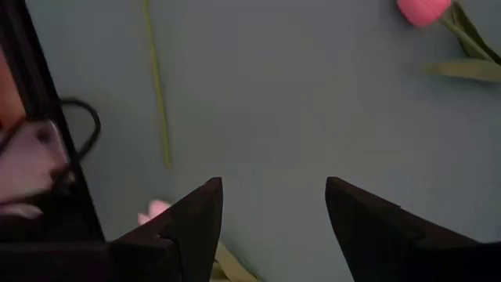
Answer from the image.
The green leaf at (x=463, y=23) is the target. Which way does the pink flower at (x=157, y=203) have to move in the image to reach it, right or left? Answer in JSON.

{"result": "right"}

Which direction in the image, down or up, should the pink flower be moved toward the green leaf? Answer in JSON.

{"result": "up"}

